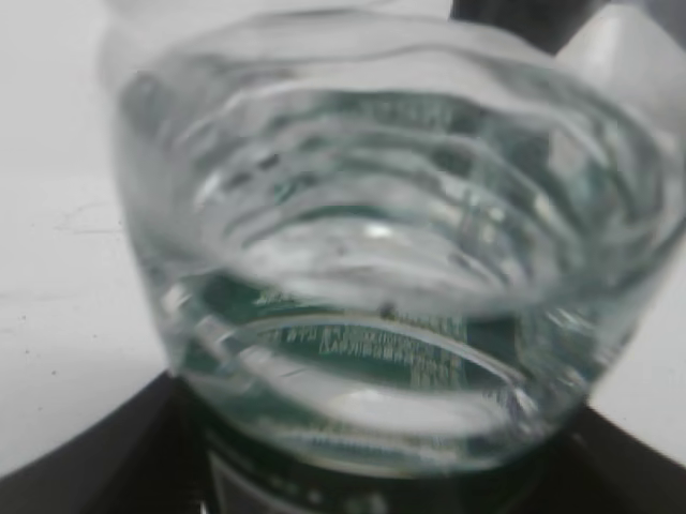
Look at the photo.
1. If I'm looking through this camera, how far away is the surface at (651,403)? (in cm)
Somewhere near 16.3 centimeters.
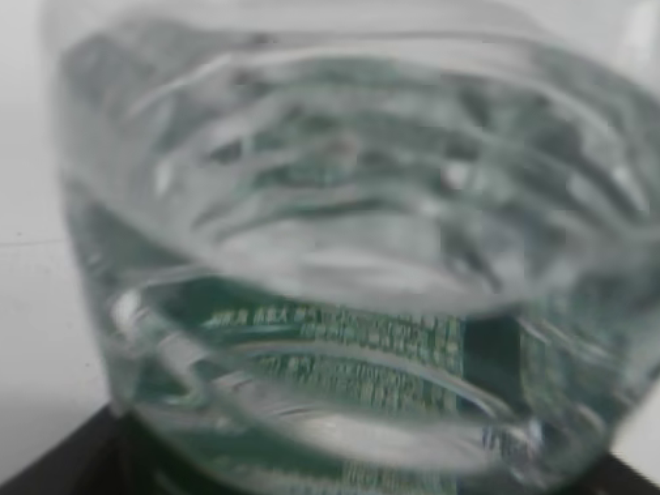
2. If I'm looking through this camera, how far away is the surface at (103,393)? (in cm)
Somewhere near 16.9 centimeters.
